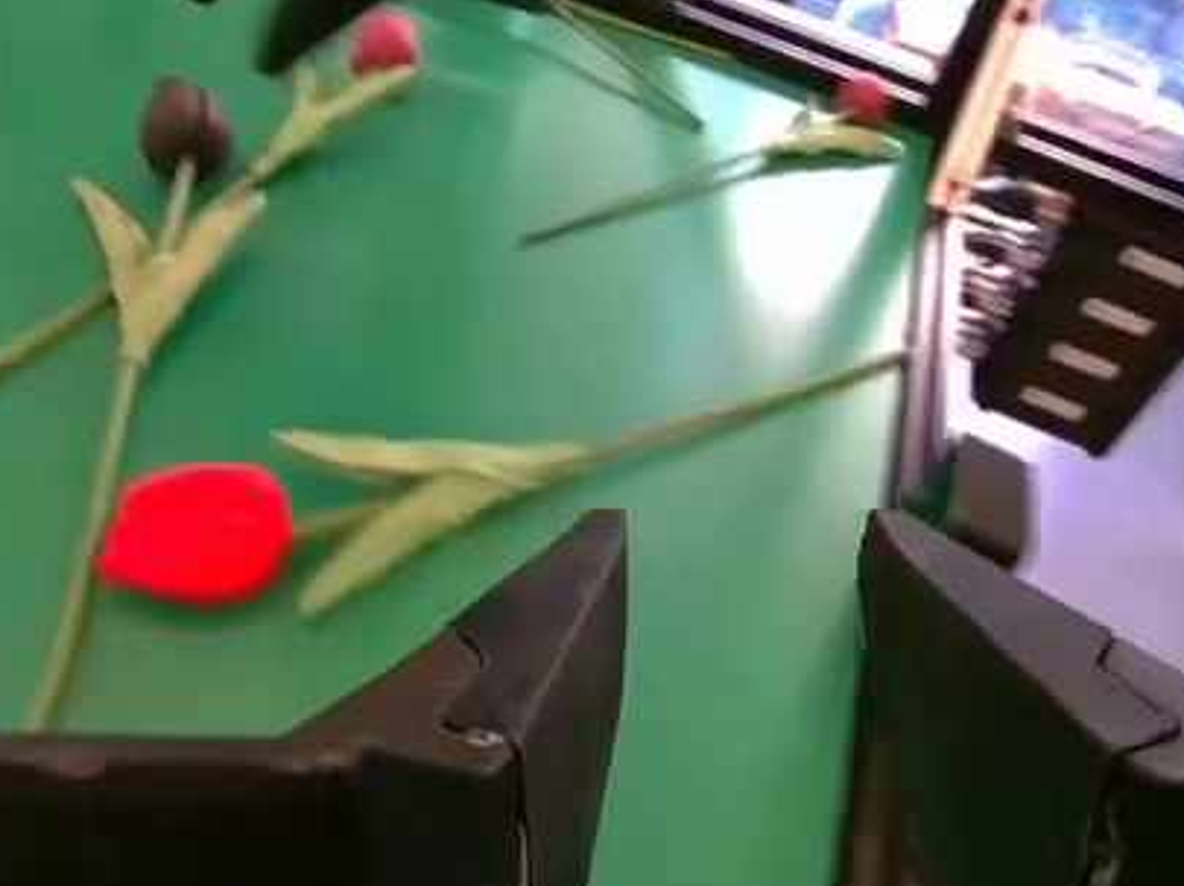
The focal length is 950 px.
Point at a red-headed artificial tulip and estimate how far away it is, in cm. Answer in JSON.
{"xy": [200, 536], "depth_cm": 25.0}
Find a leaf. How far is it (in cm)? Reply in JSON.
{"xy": [369, 457], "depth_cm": 28.5}
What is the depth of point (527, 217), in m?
0.43
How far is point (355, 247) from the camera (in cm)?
38.4
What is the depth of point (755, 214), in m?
0.50
